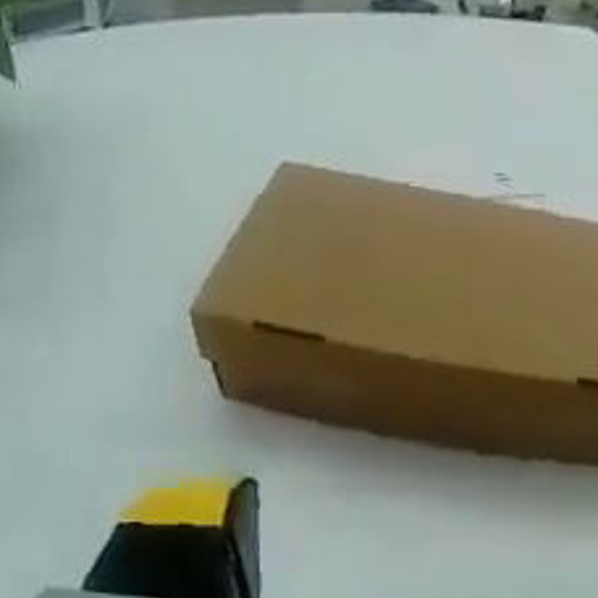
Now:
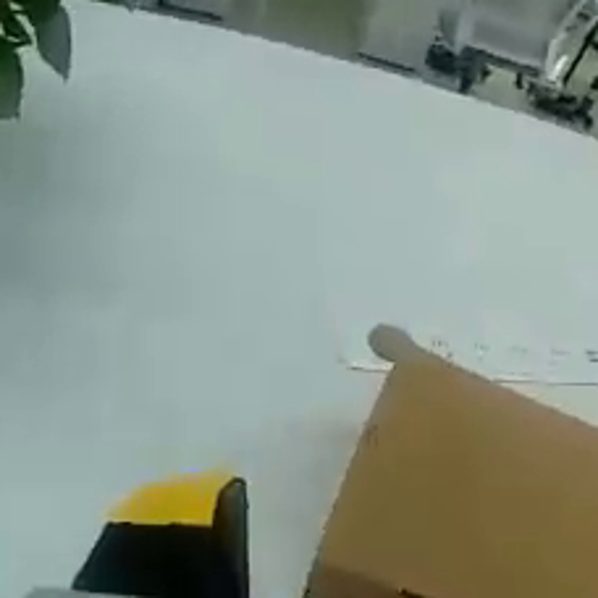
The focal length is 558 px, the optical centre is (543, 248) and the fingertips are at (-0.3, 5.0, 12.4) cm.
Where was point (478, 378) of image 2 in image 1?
[362, 177]
